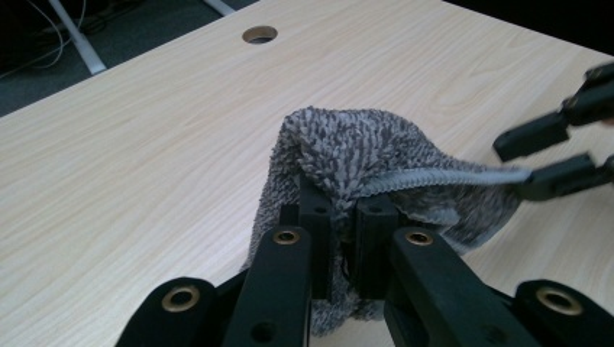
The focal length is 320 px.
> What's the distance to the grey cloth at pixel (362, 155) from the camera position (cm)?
9.5
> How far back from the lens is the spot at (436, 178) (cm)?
9.8
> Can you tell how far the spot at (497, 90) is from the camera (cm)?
34.7
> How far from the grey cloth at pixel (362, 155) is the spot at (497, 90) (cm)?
33.1
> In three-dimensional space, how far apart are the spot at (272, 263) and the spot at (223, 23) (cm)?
48.8
